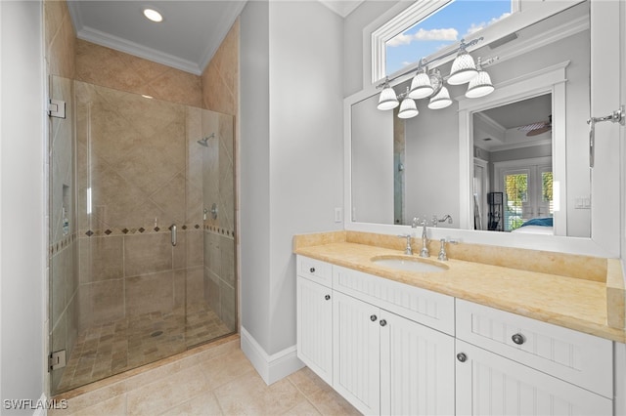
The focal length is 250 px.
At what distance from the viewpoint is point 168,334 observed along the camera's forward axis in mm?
2053

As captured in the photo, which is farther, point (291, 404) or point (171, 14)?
point (171, 14)

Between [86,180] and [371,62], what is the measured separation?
2.29 meters

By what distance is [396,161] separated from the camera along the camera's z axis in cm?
183

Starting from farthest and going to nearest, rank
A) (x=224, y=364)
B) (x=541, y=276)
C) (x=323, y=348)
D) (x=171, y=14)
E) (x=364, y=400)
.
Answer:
1. (x=171, y=14)
2. (x=224, y=364)
3. (x=323, y=348)
4. (x=364, y=400)
5. (x=541, y=276)

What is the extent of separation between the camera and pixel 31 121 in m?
1.29

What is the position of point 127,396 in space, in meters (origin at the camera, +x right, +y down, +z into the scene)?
(-1.12, 1.14, 1.53)

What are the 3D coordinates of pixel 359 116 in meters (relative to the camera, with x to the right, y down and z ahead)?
(0.37, -0.72, 2.01)

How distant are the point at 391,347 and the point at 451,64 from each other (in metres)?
1.57

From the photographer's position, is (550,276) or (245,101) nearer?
(550,276)

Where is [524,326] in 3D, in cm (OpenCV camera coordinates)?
(64, 36, 77)

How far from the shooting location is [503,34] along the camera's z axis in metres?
1.26

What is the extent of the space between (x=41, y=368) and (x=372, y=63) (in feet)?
9.12

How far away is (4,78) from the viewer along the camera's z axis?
106 centimetres

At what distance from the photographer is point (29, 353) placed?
1230 millimetres

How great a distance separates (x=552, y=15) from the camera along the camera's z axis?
3.68ft

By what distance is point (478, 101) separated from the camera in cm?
137

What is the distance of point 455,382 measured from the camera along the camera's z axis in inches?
36.4

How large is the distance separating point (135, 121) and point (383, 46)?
2.08m

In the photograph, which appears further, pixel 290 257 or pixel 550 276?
pixel 290 257

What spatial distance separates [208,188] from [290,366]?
1581 millimetres

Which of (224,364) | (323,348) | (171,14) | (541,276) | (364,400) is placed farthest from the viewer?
(171,14)

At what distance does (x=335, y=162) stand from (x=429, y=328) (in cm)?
136
